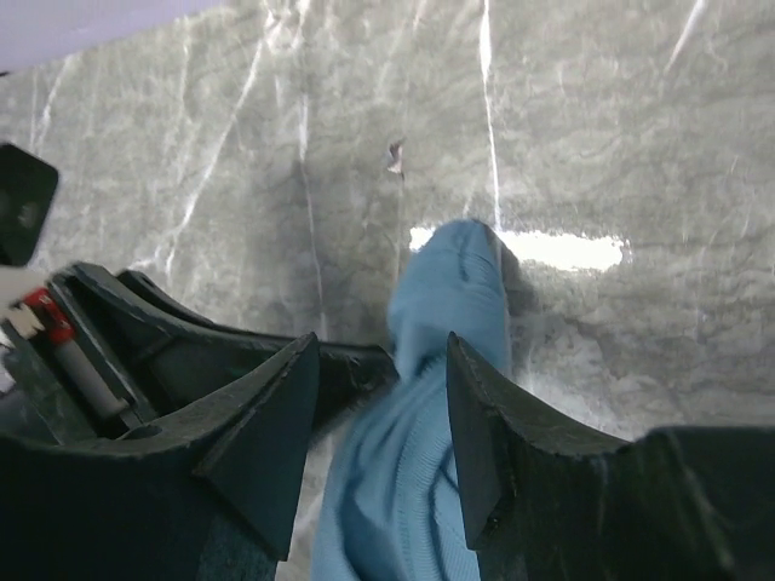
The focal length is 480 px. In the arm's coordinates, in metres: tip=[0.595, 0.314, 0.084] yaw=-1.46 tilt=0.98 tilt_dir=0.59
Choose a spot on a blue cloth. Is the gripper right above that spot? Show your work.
Blue cloth: pixel (391, 519)
Where the gripper would land: (442, 333)
Error right in the image: about -0.034 m
Error up in the image: about -0.091 m
Image right, in the arm's axes = (cos(yaw), sin(yaw)) = (cos(-1.46), sin(-1.46)) = (0.111, -0.994)
Image up, in the arm's axes = (-sin(yaw), cos(yaw)) = (0.994, 0.111)
Move = error right * image right + error up * image up = -0.034 * (0.111, -0.994) + (-0.091) * (0.994, 0.111) = (-0.094, 0.024) m
Target = tip + move = (0.595, 0.314) + (-0.094, 0.024) = (0.501, 0.338) m
Distance to move = sqrt((-0.094)^2 + 0.024^2) = 0.097 m
Lined up (within 0.02 m)? 0.097 >= 0.02, so no
